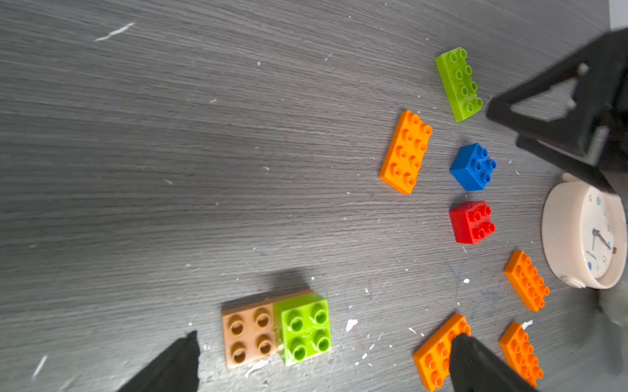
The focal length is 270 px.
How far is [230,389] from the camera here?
176mm

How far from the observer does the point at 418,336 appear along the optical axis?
244 mm

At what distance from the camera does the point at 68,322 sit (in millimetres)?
146

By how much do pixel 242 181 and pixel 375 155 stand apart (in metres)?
0.116

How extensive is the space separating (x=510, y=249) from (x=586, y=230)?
107 mm

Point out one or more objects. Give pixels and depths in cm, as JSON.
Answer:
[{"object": "tan brick", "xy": [249, 333], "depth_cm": 17.3}, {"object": "lime green square", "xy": [305, 328], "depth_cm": 16.9}]

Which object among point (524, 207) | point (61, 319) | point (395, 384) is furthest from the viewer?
point (524, 207)

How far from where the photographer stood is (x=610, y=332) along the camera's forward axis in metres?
0.395

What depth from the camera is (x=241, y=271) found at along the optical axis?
184 millimetres

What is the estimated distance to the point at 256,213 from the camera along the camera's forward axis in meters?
0.191

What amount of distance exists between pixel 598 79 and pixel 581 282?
287mm

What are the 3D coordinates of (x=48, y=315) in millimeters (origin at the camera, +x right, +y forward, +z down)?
(-138, 143, 58)

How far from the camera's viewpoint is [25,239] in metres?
0.141

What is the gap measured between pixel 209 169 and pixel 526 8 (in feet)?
1.464

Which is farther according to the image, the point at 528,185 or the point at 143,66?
the point at 528,185

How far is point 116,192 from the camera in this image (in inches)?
6.25

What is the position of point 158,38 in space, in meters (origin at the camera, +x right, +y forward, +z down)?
(-0.097, 0.173, -0.092)

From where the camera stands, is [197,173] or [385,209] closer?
[197,173]
